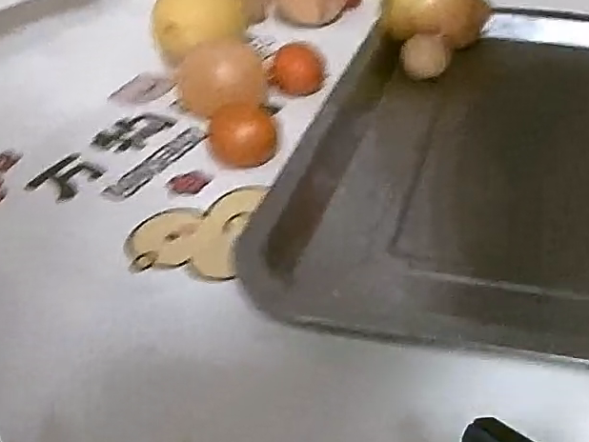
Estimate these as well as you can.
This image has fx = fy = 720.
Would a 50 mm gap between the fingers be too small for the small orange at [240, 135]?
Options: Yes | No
No
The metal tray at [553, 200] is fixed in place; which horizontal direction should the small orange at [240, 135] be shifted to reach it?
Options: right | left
right
